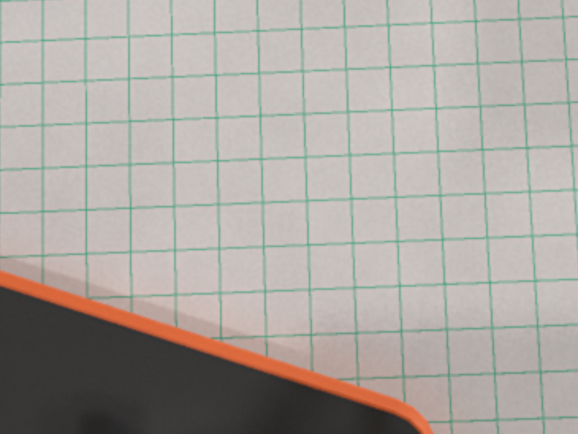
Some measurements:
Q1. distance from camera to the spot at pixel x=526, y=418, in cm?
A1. Approximately 13.1 centimetres

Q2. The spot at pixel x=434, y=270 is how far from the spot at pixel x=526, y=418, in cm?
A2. Approximately 3.1 centimetres

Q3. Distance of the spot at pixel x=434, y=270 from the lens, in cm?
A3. Approximately 13.7 centimetres

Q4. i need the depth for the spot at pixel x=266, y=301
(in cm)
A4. Approximately 13.9 centimetres

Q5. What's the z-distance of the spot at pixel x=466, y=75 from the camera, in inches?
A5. Approximately 5.6 inches

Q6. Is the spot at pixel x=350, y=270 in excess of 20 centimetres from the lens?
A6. No

